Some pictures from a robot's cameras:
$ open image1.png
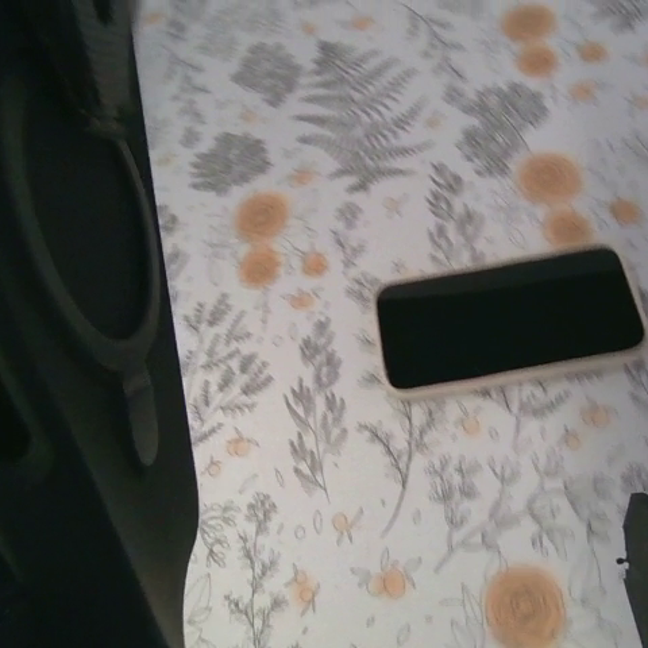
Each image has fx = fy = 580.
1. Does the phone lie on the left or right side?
right
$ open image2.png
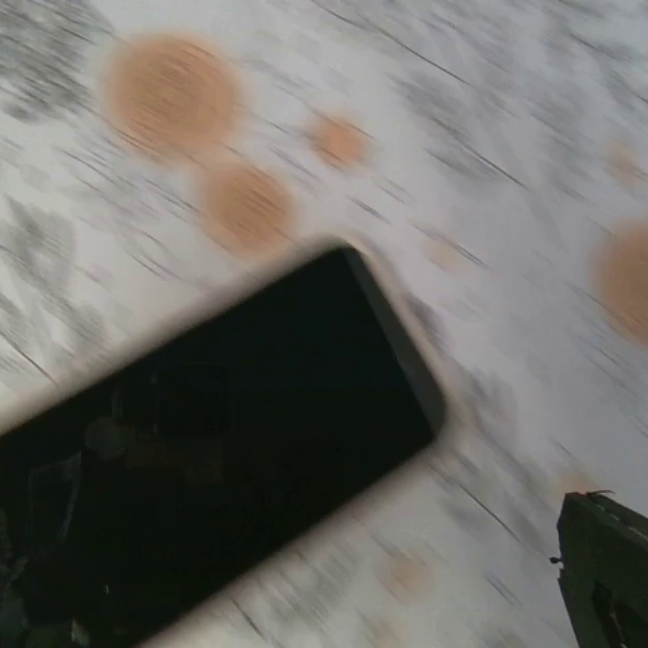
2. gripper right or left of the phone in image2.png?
right
